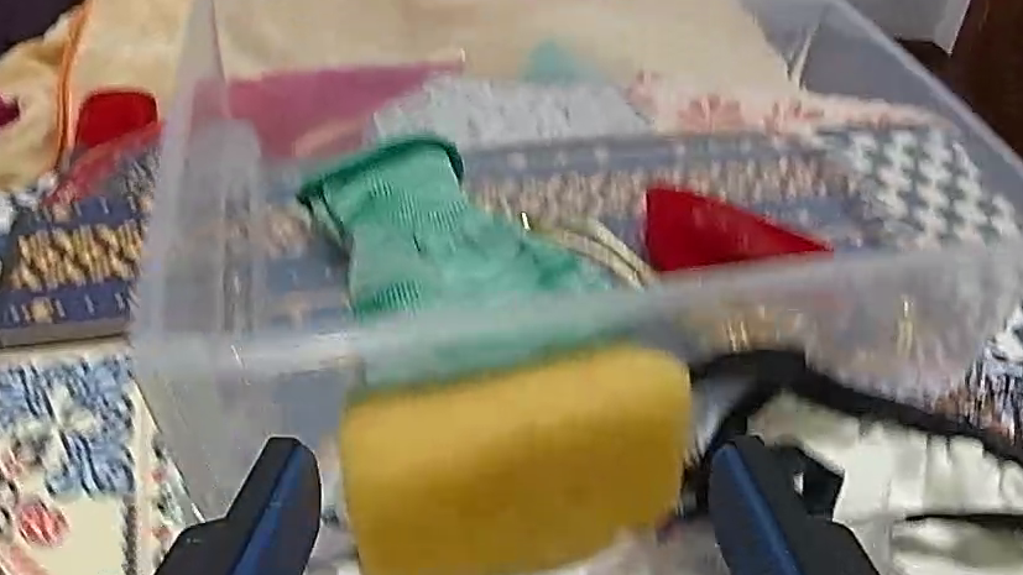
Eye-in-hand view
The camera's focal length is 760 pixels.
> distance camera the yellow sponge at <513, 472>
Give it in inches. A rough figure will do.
5 in
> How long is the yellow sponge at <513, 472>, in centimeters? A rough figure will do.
6 cm
